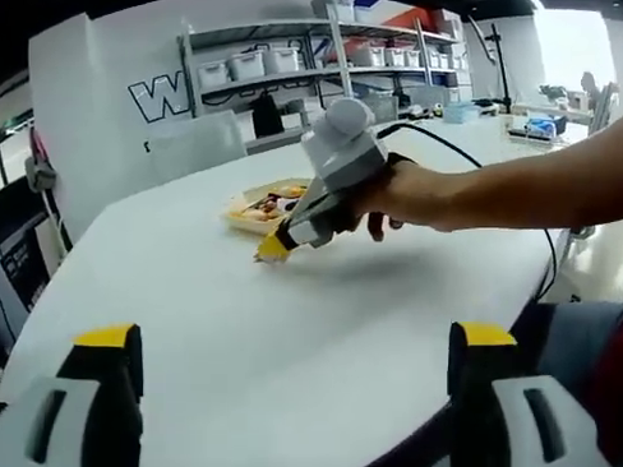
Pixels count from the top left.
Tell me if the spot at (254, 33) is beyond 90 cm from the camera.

yes

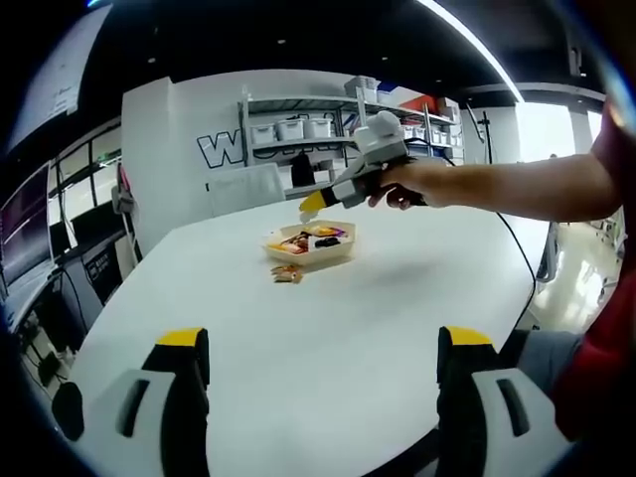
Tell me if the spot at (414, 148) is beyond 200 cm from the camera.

yes

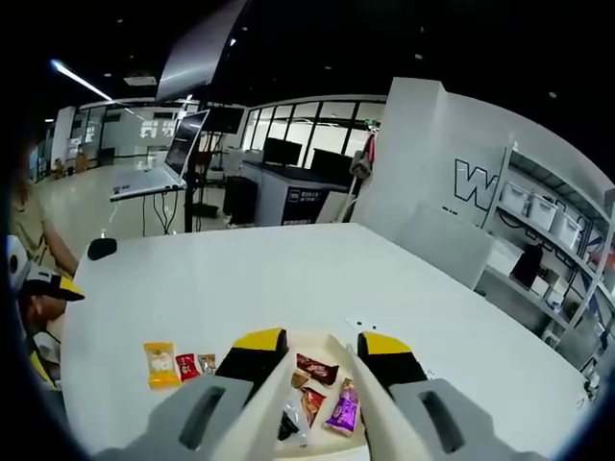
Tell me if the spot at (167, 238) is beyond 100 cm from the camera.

no

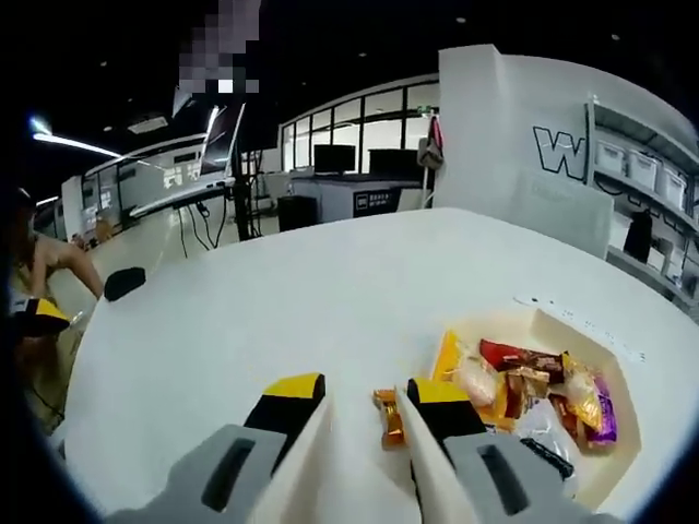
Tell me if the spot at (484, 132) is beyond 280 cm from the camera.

no

